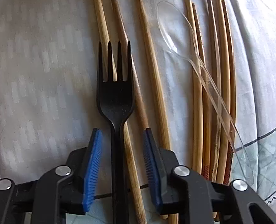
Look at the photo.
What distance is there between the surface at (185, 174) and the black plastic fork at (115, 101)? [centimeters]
6.9 cm

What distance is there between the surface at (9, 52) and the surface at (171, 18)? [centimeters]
13.8 cm

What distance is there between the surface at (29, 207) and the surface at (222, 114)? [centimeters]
15.4 cm

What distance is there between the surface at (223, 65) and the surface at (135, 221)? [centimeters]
15.4 cm

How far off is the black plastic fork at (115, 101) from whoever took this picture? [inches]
5.1 in

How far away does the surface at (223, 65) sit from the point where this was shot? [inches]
6.3 in

